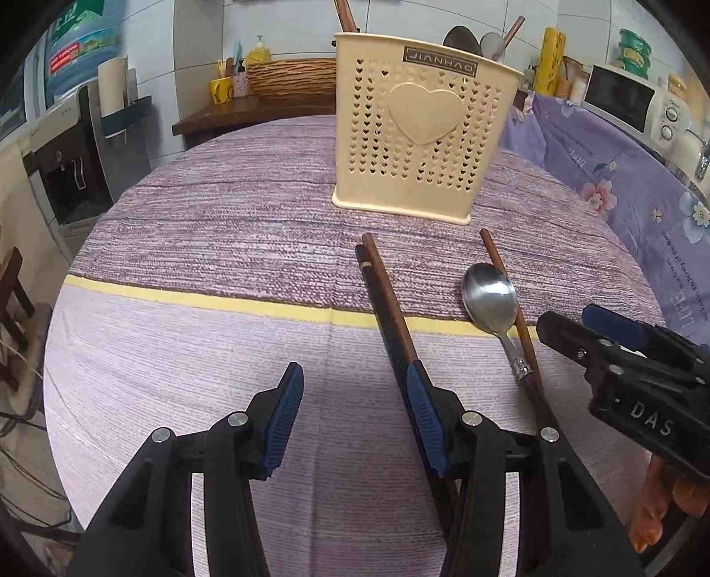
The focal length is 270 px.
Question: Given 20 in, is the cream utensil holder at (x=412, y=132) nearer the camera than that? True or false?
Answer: true

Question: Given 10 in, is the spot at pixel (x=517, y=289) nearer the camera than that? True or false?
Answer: true

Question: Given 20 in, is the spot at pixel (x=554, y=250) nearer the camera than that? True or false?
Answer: true

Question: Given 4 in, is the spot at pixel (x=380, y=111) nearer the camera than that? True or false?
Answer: false

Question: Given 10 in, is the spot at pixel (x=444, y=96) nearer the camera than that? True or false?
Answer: true

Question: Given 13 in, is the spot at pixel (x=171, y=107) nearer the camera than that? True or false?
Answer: false

